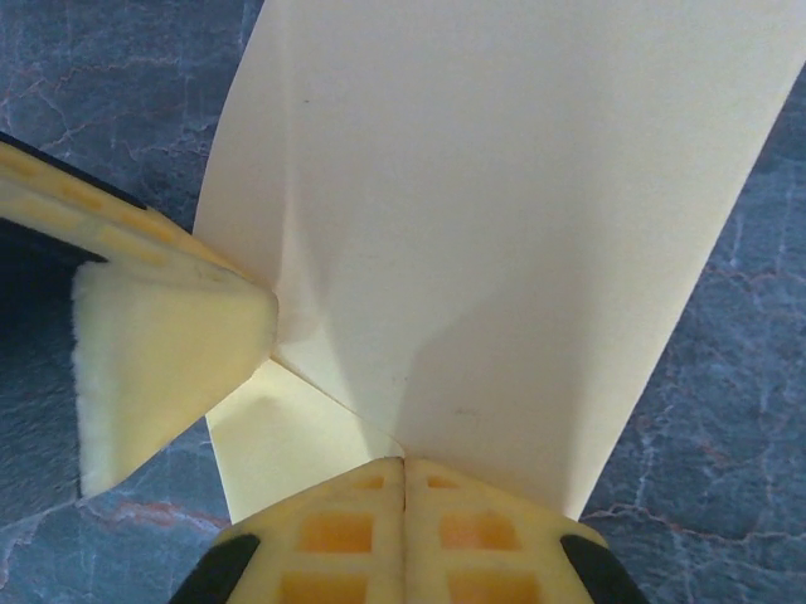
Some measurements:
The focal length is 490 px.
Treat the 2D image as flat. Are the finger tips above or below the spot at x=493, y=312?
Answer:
Below
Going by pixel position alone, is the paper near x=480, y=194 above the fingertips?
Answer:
Yes
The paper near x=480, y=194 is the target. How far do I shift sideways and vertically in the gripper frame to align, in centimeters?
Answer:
right by 1.3, up by 5.0
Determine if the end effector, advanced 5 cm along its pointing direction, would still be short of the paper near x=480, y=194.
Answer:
No
